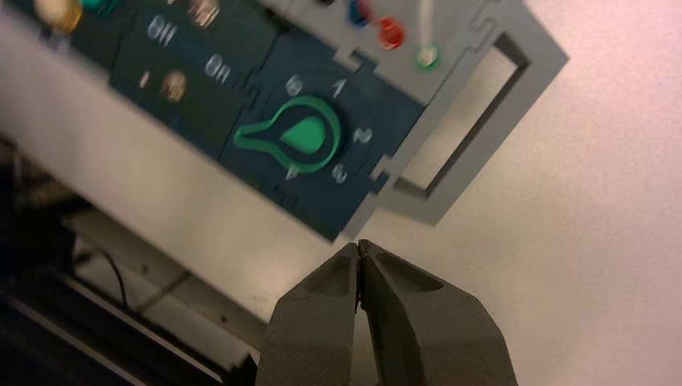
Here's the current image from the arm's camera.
I'm checking: pixel [426, 48] further than 400 mm from the camera? Return JSON.
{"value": false}
How far away does pixel [219, 285] sit from the point where this was shot (mm)? Roughly is fine. Return JSON.
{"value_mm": 387}
From where this photo was taken, how far away is pixel [420, 199] (mm)? Roughly is fine. Return JSON.
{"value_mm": 216}
distance from pixel [674, 215] to pixel [219, 285] (mm)? Roughly is fine. Return JSON.
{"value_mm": 413}
